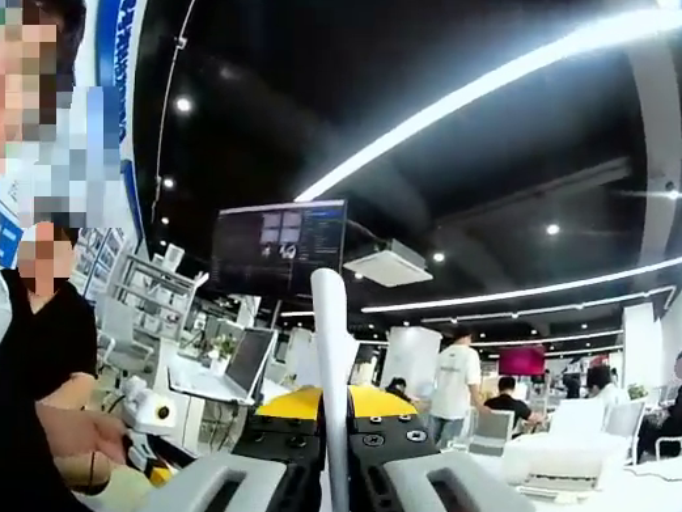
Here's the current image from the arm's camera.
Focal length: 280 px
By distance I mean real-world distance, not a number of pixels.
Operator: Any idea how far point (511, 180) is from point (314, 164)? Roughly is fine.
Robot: 2.0 m
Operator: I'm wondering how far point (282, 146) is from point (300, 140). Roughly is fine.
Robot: 0.2 m
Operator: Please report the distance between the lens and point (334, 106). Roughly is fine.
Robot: 2.1 m
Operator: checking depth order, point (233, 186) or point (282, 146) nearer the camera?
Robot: point (282, 146)
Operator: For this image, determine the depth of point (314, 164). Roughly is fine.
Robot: 2.7 m
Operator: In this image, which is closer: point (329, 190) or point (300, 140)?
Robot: point (300, 140)
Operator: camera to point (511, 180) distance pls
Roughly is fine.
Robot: 2.2 m
